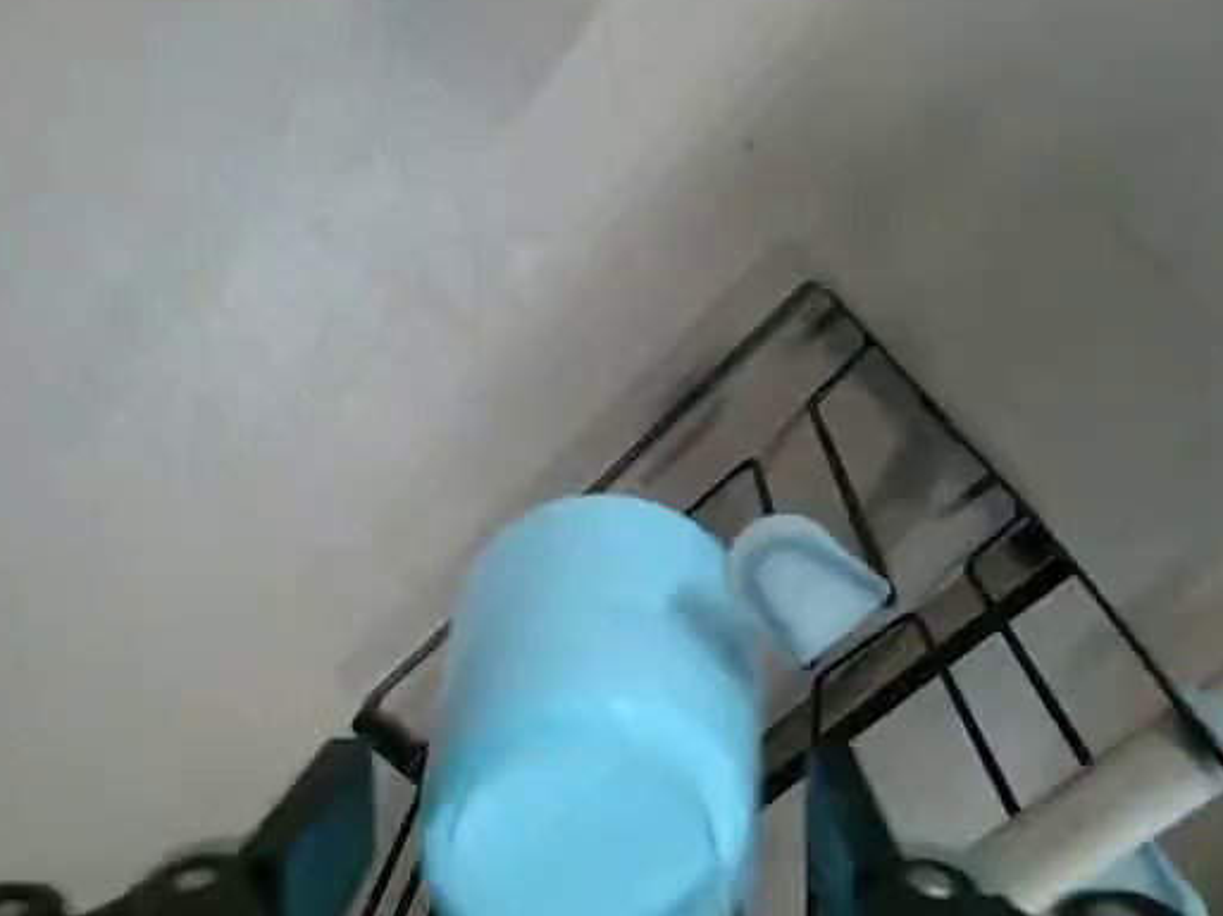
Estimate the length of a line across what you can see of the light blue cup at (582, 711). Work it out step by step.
Physical size ~ 6.5 cm
Endpoints: (447, 646), (758, 797)
Size in the image = sqrt((758 - 447)**2 + (797 - 646)**2) = 346 px
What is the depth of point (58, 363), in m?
0.30
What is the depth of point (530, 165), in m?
0.28
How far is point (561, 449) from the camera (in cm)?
31.1
